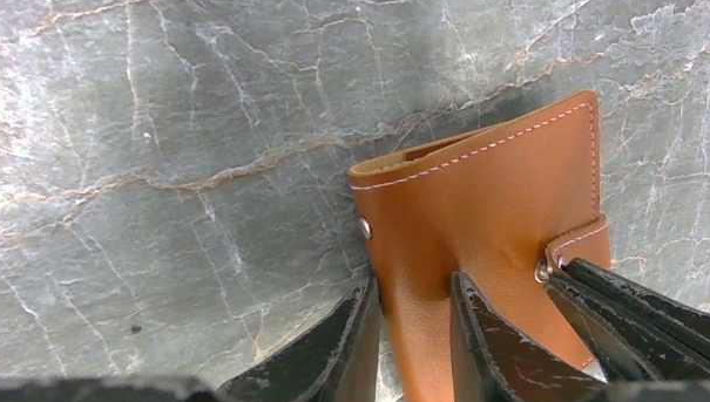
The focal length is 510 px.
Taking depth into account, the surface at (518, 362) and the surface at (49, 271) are 10 centimeters apart.
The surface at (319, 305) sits 15 centimeters from the camera.
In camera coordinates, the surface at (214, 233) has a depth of 13 centimeters.
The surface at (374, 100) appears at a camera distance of 14 centimeters.
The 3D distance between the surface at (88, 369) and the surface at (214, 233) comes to 4 centimeters.
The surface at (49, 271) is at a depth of 12 centimeters.
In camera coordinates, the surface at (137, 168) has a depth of 12 centimeters.
